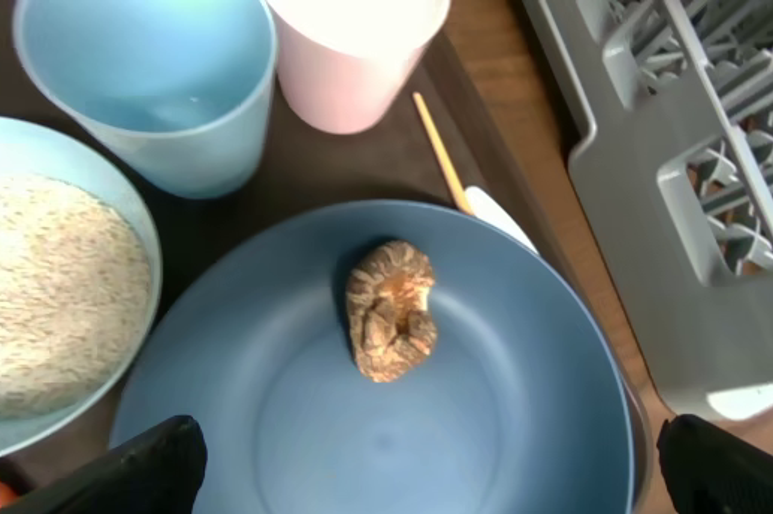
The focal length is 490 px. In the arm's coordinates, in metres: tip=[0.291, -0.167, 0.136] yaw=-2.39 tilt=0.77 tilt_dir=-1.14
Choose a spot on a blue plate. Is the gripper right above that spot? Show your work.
Blue plate: pixel (473, 450)
Where the gripper would land: (345, 419)
Gap right in the picture ≈ 0.062 m
Gap up in the picture ≈ -0.014 m
Picture right, in the arm's axes = (cos(yaw), sin(yaw)) = (cos(-2.39), sin(-2.39)) = (-0.731, -0.683)
Picture up, in the arm's axes = (-sin(yaw), cos(yaw)) = (0.683, -0.731)
Move = gap right × picture right + gap up × picture up = 0.062 × (-0.731, -0.683) + (-0.014) × (0.683, -0.731) = (-0.055, -0.032) m
New position = tip + move = (0.291, -0.167) + (-0.055, -0.032) = (0.236, -0.199) m
Length of the move = √((-0.055)² + (-0.032)²) = 0.064 m
Lined up (within 0.02 m)? 0.064 ≥ 0.02, so no
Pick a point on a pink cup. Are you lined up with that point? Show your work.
Pink cup: pixel (350, 47)
Where the gripper would land: (345, 419)
Gap right in the picture ≈ -0.015 m
Gap up in the picture ≈ 0.141 m
Picture right, in the arm's axes = (cos(yaw), sin(yaw)) = (cos(-2.39), sin(-2.39)) = (-0.731, -0.683)
Picture up, in the arm's axes = (-sin(yaw), cos(yaw)) = (0.683, -0.731)
Move = gap right × picture right + gap up × picture up = -0.015 × (-0.731, -0.683) + 0.141 × (0.683, -0.731) = (0.107, -0.093) m
New position = tip + move = (0.291, -0.167) + (0.107, -0.093) = (0.398, -0.260) m
Length of the move = √(0.107² + (-0.093)²) = 0.142 m
Lined up (within 0.02 m)? 0.142 ≥ 0.02, so no
